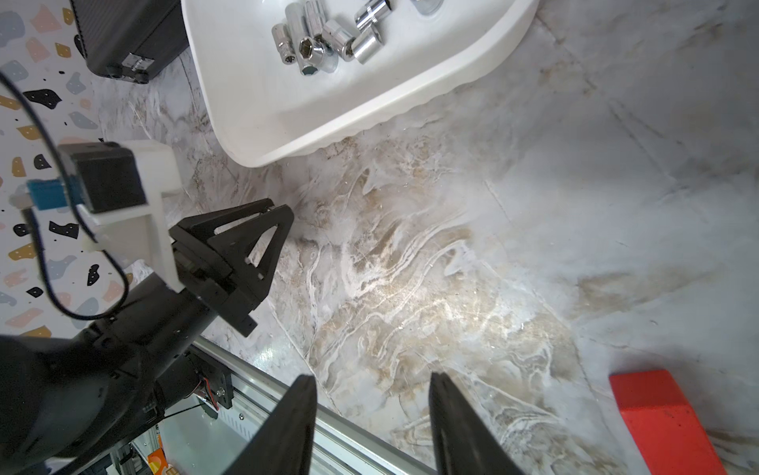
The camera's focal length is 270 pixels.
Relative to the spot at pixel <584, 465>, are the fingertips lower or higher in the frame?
higher
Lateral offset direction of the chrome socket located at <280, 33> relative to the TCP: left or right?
left
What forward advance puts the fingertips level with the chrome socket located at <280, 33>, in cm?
21.9
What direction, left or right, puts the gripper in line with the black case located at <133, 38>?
left
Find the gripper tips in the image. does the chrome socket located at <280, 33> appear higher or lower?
higher
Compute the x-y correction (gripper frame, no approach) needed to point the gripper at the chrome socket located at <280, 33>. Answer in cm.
left 8.4, up 13.1
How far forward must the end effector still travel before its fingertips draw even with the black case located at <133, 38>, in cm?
28.0
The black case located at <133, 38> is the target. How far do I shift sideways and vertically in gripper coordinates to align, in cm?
left 26.3, up 13.7
